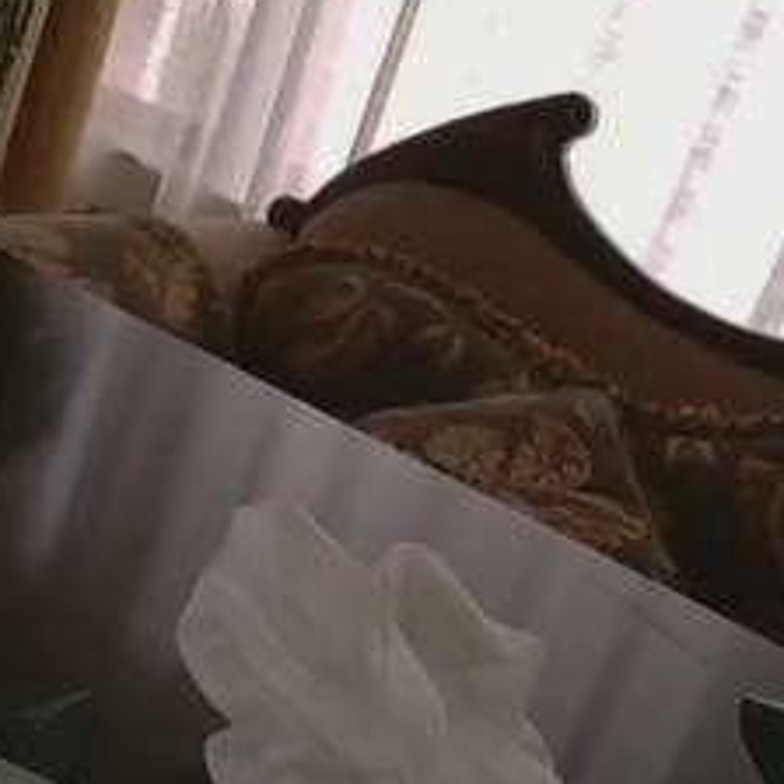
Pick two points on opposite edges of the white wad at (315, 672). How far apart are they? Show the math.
Real size: about 6.4 cm
Endpoints: (190, 672), (537, 672)
Size in pixels = 537 - 190 = 347 px
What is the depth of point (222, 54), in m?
2.589
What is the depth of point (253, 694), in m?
0.240
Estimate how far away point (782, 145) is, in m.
2.136
